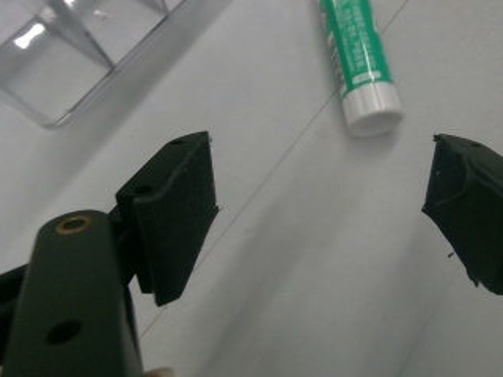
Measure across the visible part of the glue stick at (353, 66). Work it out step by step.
Physical size ≈ 2.3 cm
Opposite edges: (335, 71), (385, 59)
Size in pixels = √((385 - 335)² + (71 - 59)²) = 51 px
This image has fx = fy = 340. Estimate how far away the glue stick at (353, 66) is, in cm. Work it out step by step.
Distance from the camera = focal length × physical size / size in pixels = 340 × 2.3 / 51 = 15.3 cm
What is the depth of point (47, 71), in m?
0.172
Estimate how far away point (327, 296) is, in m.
0.144
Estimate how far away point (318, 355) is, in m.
0.137
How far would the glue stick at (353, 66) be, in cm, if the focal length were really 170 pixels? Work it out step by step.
Distance from the camera = focal length × physical size / size in pixels = 170 × 2.3 / 51 = 7.7 cm
